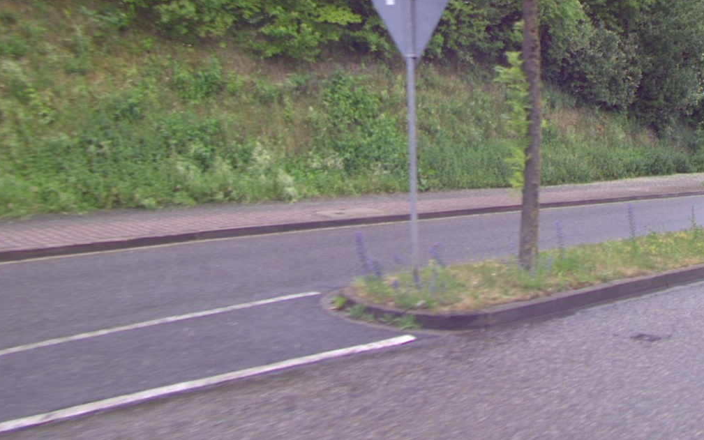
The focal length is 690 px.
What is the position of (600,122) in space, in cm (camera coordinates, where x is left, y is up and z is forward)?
(-878, 329, 2352)

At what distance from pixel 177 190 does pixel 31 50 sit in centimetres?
366

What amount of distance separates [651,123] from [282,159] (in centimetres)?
1700

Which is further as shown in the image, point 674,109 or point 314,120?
point 674,109

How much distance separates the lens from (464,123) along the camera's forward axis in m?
19.3

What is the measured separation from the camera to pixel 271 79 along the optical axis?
15981mm

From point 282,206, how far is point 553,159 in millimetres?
10125

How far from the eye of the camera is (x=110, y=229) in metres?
9.94

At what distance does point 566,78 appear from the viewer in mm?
23319

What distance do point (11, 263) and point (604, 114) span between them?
2044cm

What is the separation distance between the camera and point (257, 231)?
34.6ft

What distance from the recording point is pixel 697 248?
29.6ft

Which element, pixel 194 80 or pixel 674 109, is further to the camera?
pixel 674 109

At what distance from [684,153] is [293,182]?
16.8m

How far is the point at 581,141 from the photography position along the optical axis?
70.2 ft

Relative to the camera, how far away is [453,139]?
18.1 m

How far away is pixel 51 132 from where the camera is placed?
40.6 ft

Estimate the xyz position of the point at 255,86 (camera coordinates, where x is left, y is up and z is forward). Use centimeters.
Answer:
(214, 289, 1562)

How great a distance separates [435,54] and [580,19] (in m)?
6.59

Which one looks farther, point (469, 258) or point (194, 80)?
point (194, 80)

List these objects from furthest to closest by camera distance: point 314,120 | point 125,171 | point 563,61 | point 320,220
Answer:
point 563,61 → point 314,120 → point 125,171 → point 320,220

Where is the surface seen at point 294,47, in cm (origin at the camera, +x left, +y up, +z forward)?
(138, 410, 1697)

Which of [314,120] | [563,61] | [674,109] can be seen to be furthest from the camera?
[674,109]
